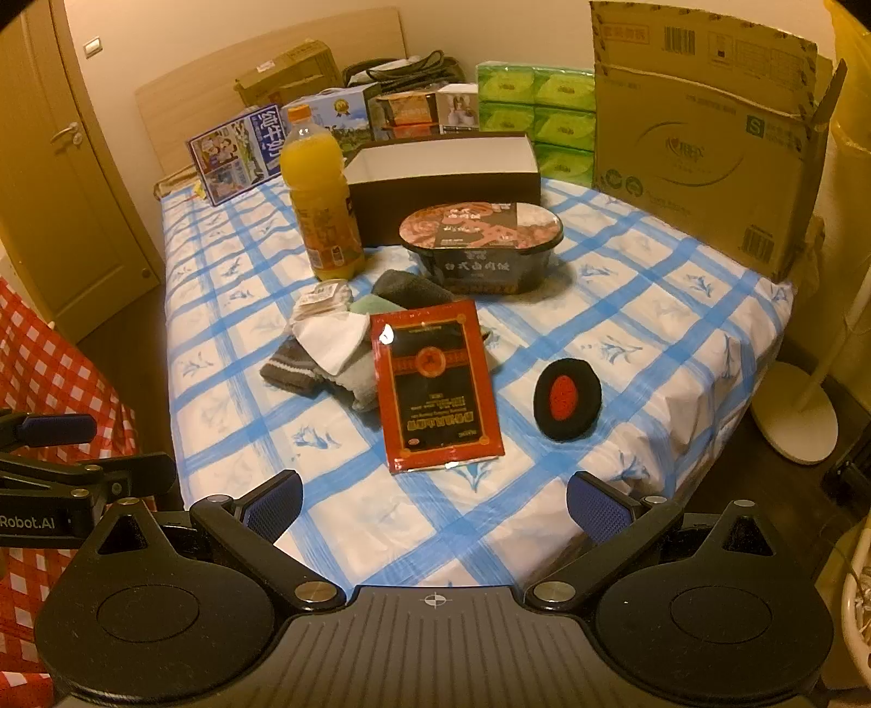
- Of the orange juice bottle and the white cloth, which lies nearer to the camera?
a: the orange juice bottle b: the white cloth
- b
- How far does the instant meal bowl lie from the point of view of this shot?
a: 46.5 centimetres b: 98.2 centimetres
- a
- How far is the brown striped knit sock located at x=291, y=368 from me, looking through this camera?
a: 69.0 centimetres b: 46.5 centimetres
- b
- what is distance of the dark grey sock located at x=411, y=289 to the camera
a: 47.5 centimetres b: 29.6 centimetres
- a
- Before I do anything, I need to know how wide the instant meal bowl is.
a: 18.2 centimetres b: 8.7 centimetres c: 12.6 centimetres d: 6.1 centimetres
- a
